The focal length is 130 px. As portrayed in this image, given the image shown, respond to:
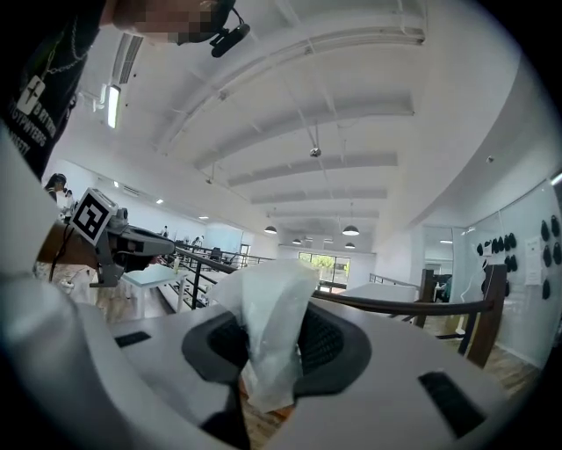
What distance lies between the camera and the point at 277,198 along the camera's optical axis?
5323mm

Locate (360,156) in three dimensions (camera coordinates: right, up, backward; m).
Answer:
(1.872, 1.668, -2.645)

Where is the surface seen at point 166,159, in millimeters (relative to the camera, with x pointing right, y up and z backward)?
(-3597, 2101, -3114)

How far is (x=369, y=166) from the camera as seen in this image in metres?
2.676

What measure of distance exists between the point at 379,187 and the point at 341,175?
4.662ft

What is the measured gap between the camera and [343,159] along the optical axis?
2869mm

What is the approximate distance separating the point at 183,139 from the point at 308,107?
304.3 cm

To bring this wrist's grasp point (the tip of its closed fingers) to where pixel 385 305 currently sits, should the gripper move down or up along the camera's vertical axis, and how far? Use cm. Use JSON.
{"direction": "down", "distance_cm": 42.6}

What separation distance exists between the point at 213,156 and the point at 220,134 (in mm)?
899

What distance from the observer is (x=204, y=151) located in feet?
10.205

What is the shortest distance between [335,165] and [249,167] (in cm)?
248.9

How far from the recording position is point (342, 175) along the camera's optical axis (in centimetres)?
342.7

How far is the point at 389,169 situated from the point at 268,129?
310.1cm

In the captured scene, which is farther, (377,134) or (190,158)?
(190,158)

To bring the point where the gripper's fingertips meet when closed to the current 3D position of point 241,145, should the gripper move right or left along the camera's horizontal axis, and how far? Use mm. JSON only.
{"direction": "left", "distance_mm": 908}

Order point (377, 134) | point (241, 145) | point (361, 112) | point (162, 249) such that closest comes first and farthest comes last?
1. point (162, 249)
2. point (361, 112)
3. point (377, 134)
4. point (241, 145)

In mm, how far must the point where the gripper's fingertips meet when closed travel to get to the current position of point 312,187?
4670

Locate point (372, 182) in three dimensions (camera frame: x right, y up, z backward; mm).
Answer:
(2724, 1316, -3384)

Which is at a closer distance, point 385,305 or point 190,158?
point 385,305

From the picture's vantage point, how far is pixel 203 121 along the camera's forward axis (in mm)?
2134

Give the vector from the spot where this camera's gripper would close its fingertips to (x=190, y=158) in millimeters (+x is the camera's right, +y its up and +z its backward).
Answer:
(-2796, 2164, -3281)

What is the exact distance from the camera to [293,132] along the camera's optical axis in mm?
2243

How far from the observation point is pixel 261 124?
7.453 ft

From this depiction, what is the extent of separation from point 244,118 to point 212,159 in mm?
1709

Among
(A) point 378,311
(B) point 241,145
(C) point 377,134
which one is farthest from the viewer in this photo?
(B) point 241,145

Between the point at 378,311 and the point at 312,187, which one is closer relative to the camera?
the point at 378,311

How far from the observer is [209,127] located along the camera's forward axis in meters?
2.302
